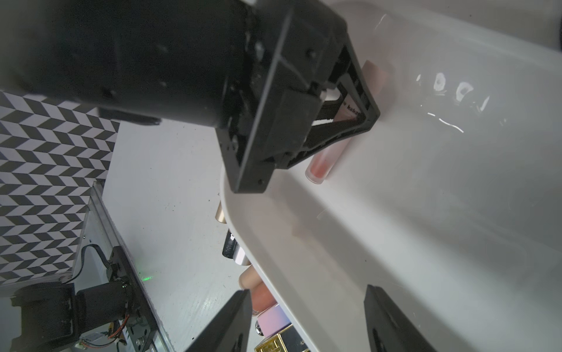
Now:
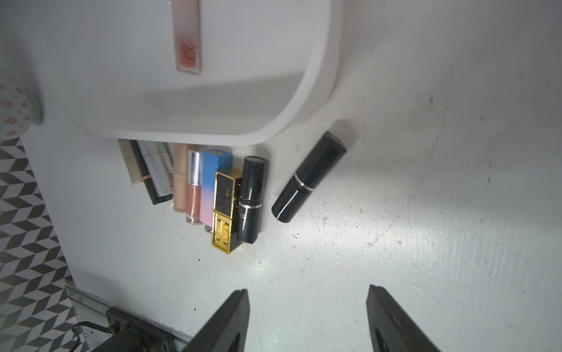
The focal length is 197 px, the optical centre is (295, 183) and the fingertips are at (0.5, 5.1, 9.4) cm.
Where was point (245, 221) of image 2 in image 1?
out of view
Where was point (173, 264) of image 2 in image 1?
[199, 288]
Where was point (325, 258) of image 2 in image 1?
out of view
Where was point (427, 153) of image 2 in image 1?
out of view
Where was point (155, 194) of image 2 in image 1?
[229, 249]
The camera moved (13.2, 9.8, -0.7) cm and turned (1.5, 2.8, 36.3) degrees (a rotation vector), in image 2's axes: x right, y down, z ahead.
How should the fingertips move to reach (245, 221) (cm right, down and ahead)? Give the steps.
Same point in image 1: out of view, so can't triangulate
Depth ~ 17.9 cm
Right of the camera ~ -4.6 cm
Down from the camera ~ 3.2 cm
From the fingertips = (right, down, depth) - fingertips = (-4.6, 3.2, 17.9) - (0.5, 5.1, 9.4) = (-5.1, -1.9, 8.5) cm
Would closing now pinch that exact spot? no
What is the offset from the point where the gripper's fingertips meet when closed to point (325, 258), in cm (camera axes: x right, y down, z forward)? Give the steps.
Same point in image 1: out of view, so can't triangulate
Depth ~ 17.5 cm
Right of the camera ~ 2.7 cm
Down from the camera ~ 6.2 cm
From the fingertips = (right, down, depth) - fingertips = (2.7, 6.2, 17.5) - (0.5, 5.1, 9.4) = (2.2, 1.1, 8.1) cm
Would closing now pinch that exact spot? no
